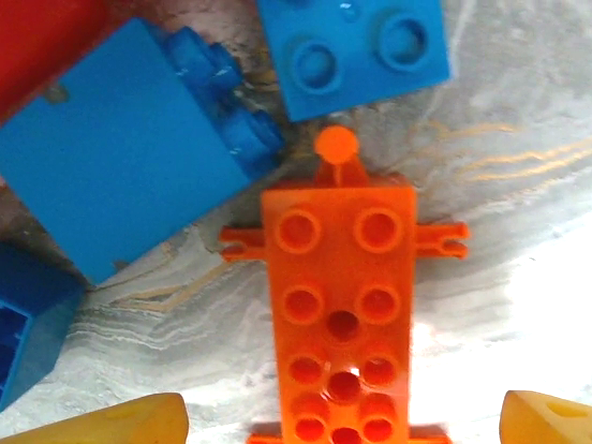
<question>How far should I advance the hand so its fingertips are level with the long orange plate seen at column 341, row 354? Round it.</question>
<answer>1 centimetre</answer>
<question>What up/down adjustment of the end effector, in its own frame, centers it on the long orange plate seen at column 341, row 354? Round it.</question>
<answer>1 centimetre up</answer>
